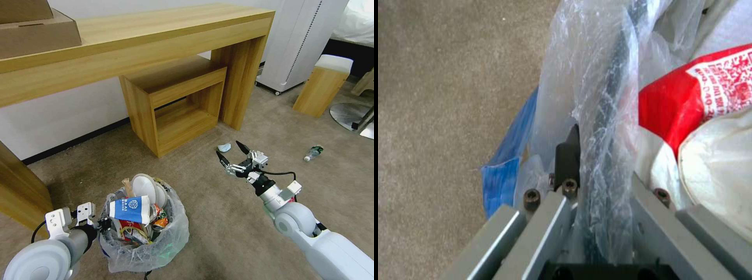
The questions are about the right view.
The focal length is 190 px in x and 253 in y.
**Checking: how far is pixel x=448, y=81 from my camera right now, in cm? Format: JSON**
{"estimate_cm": 38.3}

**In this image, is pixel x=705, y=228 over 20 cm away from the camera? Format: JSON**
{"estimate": false}

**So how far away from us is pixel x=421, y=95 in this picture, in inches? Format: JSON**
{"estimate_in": 14.4}

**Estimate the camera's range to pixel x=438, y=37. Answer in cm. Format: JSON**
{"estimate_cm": 38.8}

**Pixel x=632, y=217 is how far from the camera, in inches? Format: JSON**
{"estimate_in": 3.6}

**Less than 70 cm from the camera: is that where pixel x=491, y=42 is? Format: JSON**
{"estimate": true}

